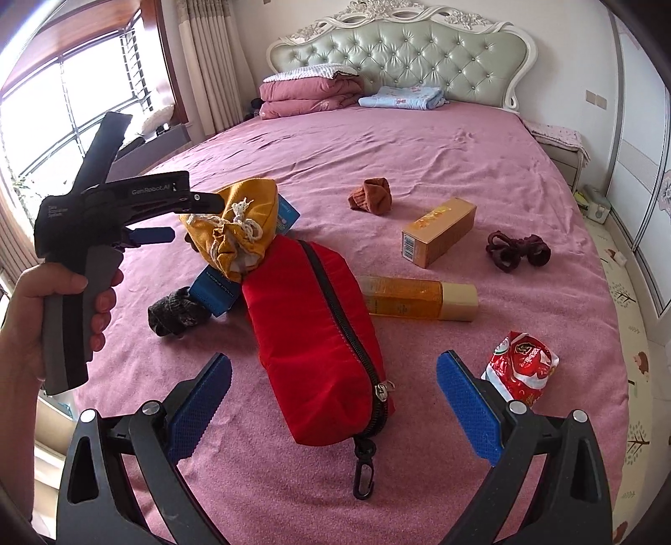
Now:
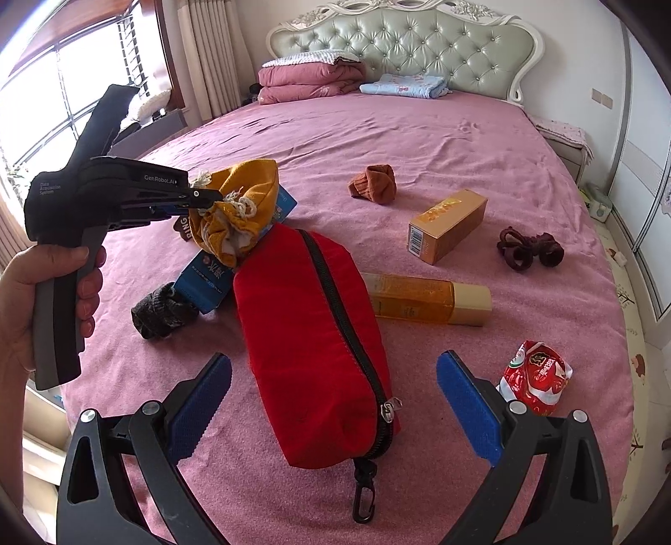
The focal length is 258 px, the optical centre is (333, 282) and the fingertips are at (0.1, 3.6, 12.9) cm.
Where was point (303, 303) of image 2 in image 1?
[305, 303]
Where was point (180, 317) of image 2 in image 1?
[193, 315]
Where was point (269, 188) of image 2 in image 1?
[271, 209]
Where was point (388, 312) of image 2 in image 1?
[384, 311]
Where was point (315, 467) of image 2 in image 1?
[318, 444]
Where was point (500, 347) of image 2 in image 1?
[488, 339]
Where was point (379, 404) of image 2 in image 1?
[373, 386]
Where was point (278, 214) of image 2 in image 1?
[282, 225]
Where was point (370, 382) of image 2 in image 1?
[365, 367]
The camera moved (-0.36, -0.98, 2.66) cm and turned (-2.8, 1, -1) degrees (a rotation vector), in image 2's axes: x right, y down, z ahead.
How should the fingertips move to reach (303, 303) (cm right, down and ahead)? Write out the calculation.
Match in image 1: (305, 303)
Lens distortion: too large to triangulate
Estimated depth ~ 17.6 cm
Right of the camera = (x - centre x) * depth / focal length = (303 - 333) * 17.6 / 258 = -2.0 cm
Down from the camera = (y - centre y) * depth / focal length = (303 - 282) * 17.6 / 258 = 1.4 cm
From the fingertips = (right, down, depth) - fingertips = (-2.0, 1.4, 17.6) - (0.1, 3.6, 12.9) = (-2.1, -2.2, 4.7) cm
Between the fingers? no
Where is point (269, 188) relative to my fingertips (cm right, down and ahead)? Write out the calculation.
Match in image 1: (271, 209)
Lens distortion: small
Without the rotation = (271, 209) rotated by (2.8, -1, 1) degrees = (267, 194)
Parallax in y = 194 - 188 = 6 px, too small to triangulate
Estimated depth ~ 23.4 cm
Right of the camera ~ -6.2 cm
Down from the camera ~ -9.1 cm
From the fingertips = (right, down, depth) - fingertips = (-6.2, -9.1, 23.4) - (0.1, 3.6, 12.9) = (-6.3, -12.7, 10.5) cm
Between the fingers? no
